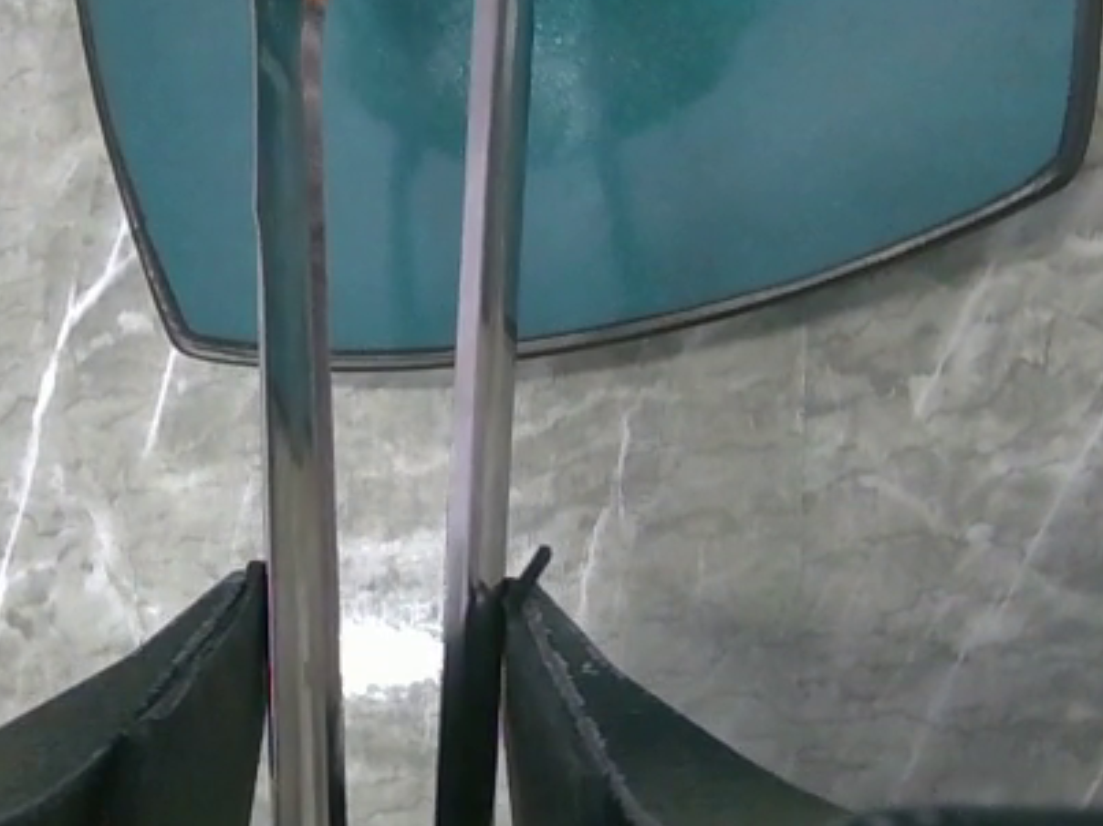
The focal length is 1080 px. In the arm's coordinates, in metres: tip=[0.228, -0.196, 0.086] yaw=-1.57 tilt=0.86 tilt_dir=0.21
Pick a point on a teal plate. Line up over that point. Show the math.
Teal plate: at (819, 20)
Where the gripper would land: (490, 539)
Gap right in the image ≈ 0.061 m
Gap up in the image ≈ 0.096 m
Image right, in the arm's axes = (cos(yaw), sin(yaw)) = (cos(-1.57), sin(-1.57)) = (0.001, -1.000)
Image up, in the arm's axes = (-sin(yaw), cos(yaw)) = (1.000, 0.001)
Move = gap right * image right + gap up * image up = 0.061 * (0.001, -1.000) + 0.096 * (1.000, 0.001) = (0.096, -0.061) m
Goal = tip + move = (0.228, -0.196) + (0.096, -0.061) = (0.324, -0.257) m
Length of the move = sqrt(0.096^2 + (-0.061)^2) = 0.114 m
Lined up before moving (within 0.02 m)? 0.114 >= 0.02, so no
